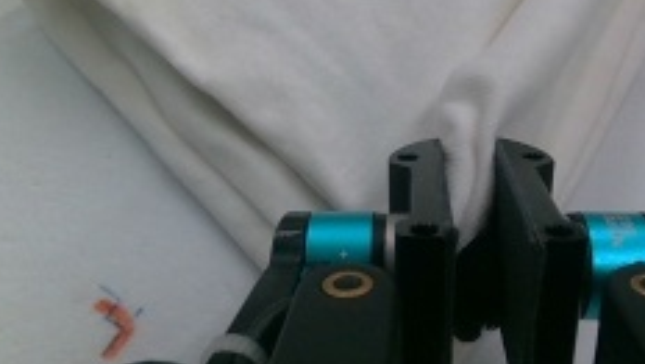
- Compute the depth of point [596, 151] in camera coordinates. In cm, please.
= 14.4
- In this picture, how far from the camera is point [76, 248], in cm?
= 12.3
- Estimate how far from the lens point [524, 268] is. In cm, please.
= 8.0
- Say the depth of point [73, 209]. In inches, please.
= 5.0
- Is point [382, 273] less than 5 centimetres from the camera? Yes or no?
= no
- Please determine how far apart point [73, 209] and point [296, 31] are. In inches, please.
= 2.2
